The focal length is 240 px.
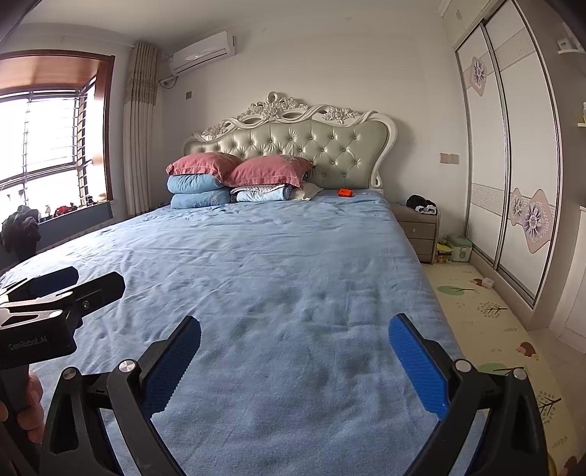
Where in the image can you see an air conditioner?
(204, 52)

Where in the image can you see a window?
(44,147)

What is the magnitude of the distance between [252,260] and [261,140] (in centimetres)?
172.2

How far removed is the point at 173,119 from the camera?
2.284m

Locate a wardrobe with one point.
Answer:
(513, 166)

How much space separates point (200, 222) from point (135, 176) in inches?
58.58

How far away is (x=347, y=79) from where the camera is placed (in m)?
1.740

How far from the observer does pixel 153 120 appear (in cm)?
215.6

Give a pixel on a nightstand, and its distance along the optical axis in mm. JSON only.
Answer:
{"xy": [419, 231], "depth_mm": 1619}

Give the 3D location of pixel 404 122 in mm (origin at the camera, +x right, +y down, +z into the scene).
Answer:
(971, -1024, 1727)

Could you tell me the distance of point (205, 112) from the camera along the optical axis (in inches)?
85.36

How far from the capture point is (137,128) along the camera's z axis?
6.030ft

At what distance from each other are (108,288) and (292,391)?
0.666ft

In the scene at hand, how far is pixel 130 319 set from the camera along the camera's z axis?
13.44 inches

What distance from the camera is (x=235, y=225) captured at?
3.285 feet

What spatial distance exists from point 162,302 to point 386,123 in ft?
6.540

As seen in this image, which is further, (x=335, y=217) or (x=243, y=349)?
(x=335, y=217)

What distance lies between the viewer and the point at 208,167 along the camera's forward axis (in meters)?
1.710

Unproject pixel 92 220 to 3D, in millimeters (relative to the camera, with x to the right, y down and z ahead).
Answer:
(-1873, -201, 1615)

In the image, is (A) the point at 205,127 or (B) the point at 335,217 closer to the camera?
(B) the point at 335,217

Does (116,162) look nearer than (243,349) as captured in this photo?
No
